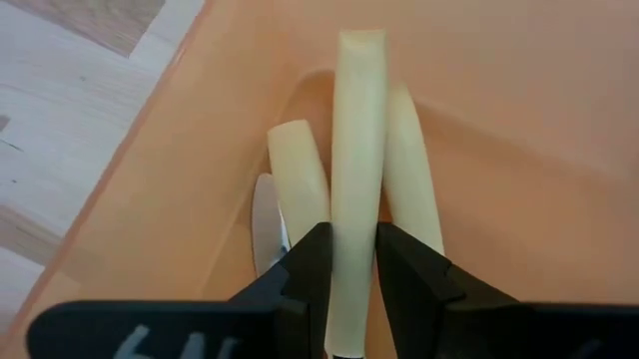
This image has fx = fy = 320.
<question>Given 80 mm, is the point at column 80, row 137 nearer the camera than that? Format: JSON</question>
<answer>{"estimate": false}</answer>
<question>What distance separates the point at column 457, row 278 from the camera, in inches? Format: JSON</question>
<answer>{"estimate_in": 2.6}</answer>
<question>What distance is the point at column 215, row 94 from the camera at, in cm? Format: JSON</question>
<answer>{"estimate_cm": 13.1}</answer>
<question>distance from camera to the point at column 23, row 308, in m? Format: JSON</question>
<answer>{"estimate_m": 0.110}</answer>
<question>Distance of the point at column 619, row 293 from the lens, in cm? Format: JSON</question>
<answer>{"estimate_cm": 13.3}</answer>
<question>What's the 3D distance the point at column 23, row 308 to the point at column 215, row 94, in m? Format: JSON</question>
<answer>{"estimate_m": 0.101}</answer>
